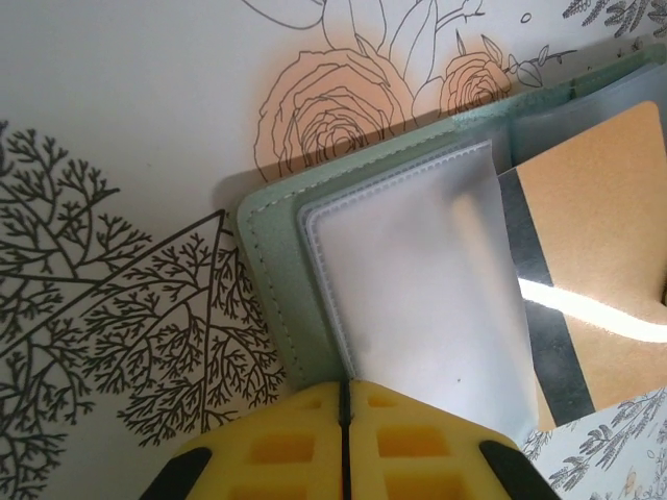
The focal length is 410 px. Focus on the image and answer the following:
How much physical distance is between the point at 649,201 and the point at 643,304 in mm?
31

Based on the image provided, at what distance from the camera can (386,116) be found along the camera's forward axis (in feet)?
0.296

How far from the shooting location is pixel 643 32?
0.452 feet

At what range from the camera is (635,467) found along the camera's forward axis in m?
0.222

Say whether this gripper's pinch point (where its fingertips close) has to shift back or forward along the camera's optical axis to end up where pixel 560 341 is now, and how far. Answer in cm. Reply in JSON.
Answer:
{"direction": "forward", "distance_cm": 2.2}

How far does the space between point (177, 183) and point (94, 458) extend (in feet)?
0.170

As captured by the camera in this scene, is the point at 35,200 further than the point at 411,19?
No

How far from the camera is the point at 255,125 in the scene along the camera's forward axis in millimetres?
76

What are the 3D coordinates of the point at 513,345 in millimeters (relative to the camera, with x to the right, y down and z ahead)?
(50, 27, 115)

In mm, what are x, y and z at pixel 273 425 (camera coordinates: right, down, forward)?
(-11, 30, 70)

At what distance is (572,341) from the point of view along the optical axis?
0.116 m

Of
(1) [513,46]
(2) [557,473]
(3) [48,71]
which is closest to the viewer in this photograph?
(3) [48,71]

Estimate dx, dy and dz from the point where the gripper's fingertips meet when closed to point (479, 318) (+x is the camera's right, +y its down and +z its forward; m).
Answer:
(0.036, -0.017, 0.013)

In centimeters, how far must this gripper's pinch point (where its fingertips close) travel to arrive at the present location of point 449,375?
3.0

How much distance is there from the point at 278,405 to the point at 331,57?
0.226 feet

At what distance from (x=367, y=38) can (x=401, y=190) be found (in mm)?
32

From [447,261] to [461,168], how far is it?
2.3 centimetres

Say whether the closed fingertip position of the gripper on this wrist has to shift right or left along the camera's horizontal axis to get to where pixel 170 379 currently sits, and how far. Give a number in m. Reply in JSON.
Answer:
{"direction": "left", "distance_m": 0.034}

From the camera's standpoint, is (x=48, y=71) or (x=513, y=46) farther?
(x=513, y=46)

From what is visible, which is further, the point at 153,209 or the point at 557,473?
the point at 557,473

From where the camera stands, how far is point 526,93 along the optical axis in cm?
11.0

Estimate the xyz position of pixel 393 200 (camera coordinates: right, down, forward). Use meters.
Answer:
(0.012, -0.011, 0.089)

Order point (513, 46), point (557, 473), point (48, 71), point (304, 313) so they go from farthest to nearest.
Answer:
point (557, 473)
point (513, 46)
point (304, 313)
point (48, 71)

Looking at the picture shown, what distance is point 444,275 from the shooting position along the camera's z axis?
99mm

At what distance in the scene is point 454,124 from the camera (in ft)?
0.322

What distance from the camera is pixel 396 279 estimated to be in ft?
0.305
